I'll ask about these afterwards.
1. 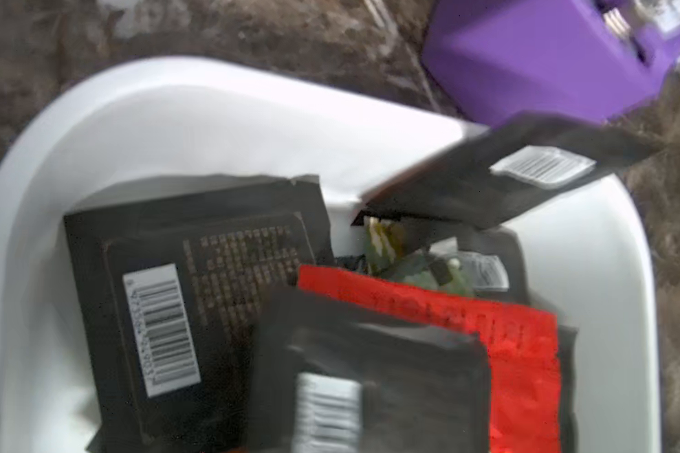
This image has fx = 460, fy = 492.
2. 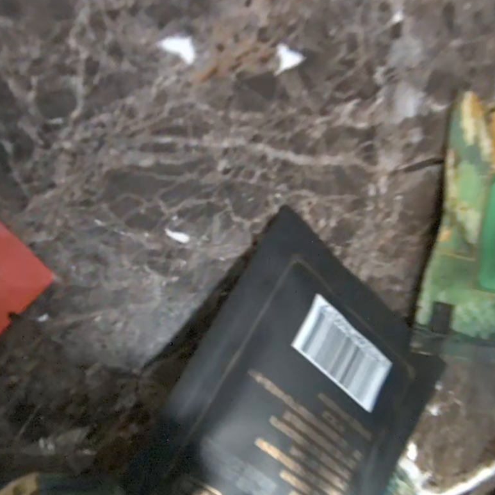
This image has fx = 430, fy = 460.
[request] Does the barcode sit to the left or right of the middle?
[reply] right
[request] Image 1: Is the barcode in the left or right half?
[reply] left
